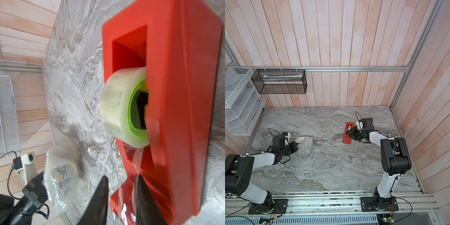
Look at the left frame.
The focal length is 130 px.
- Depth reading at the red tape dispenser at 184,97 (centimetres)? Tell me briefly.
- Roughly 7 centimetres from the viewpoint.
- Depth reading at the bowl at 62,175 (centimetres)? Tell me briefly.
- Roughly 30 centimetres from the viewpoint.
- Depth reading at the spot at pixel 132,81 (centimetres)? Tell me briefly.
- Roughly 7 centimetres from the viewpoint.
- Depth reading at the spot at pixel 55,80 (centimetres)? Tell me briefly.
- Roughly 51 centimetres from the viewpoint.
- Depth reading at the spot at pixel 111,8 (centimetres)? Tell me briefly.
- Roughly 18 centimetres from the viewpoint.
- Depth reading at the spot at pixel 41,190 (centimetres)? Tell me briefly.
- Roughly 35 centimetres from the viewpoint.
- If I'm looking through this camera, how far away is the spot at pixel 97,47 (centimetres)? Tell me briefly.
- That's 23 centimetres.
